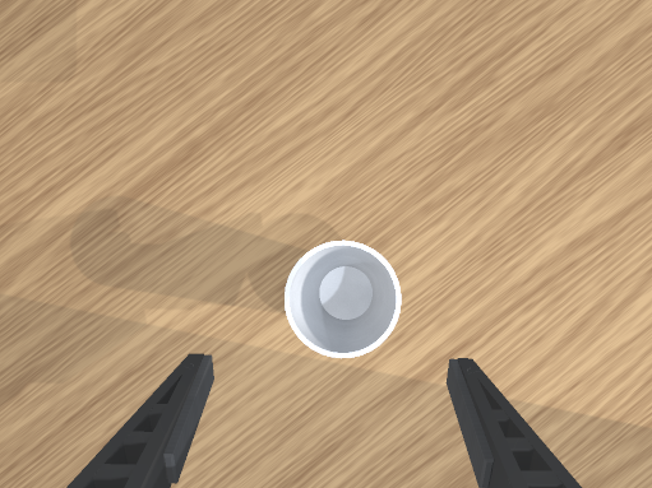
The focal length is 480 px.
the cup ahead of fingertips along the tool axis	22 centimetres
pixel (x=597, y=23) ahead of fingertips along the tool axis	32 centimetres
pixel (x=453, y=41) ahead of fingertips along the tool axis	32 centimetres
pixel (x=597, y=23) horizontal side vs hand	right
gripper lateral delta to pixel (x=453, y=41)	10 centimetres to the right
